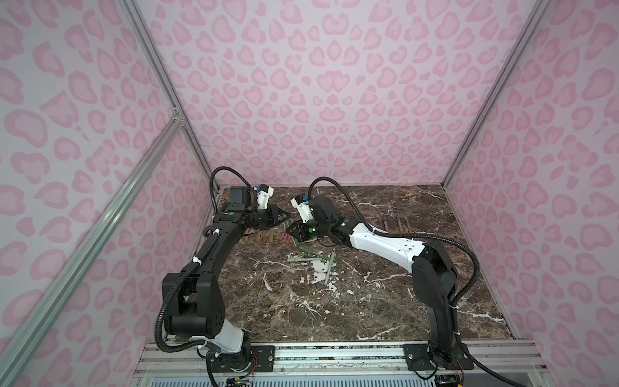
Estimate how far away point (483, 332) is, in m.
0.80
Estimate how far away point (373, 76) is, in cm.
87.5
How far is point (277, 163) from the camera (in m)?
1.17
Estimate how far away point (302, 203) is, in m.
0.77
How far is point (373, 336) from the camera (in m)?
0.79
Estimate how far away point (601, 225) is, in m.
0.59
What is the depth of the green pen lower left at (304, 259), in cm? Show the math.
Edges: (287, 259), (321, 259)
Real span ≈ 13.7 cm
Span in pixels = 321 - 287 = 34 px
Focal length ≈ 240 px
Distance = focal length · real span / span in pixels = 240 · 13.7 / 34 = 96.7 cm
